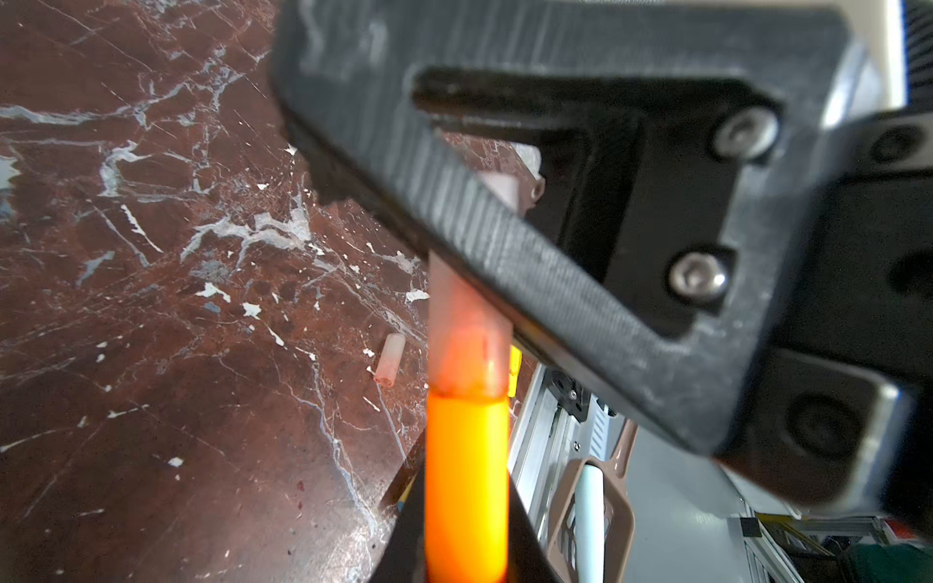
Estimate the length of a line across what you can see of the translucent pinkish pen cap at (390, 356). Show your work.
Actual size ≈ 3.9 cm
Endpoints: (382, 385), (397, 333)
Apparent size = √((397 − 382)² + (385 − 333)²) = 54 px
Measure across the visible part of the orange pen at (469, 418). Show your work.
Actual size ≈ 1.4 cm
Endpoints: (427, 417), (508, 419)
Apparent size = √((508 − 427)² + (419 − 417)²) = 81 px
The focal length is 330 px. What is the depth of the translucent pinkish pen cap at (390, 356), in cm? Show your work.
Distance from the camera = focal length × actual size / apparent size = 330 × 3.9 / 54 = 23.8 cm
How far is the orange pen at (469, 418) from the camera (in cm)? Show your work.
Distance from the camera = focal length × actual size / apparent size = 330 × 1.4 / 81 = 5.7 cm
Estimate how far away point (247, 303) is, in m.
0.208
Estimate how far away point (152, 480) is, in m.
0.153
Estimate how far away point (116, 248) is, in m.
0.178
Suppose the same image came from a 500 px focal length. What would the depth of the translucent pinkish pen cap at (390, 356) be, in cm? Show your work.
Distance from the camera = focal length × actual size / apparent size = 500 × 3.9 / 54 = 36.1 cm
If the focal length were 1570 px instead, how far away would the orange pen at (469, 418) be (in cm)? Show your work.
Distance from the camera = focal length × actual size / apparent size = 1570 × 1.4 / 81 = 27.1 cm
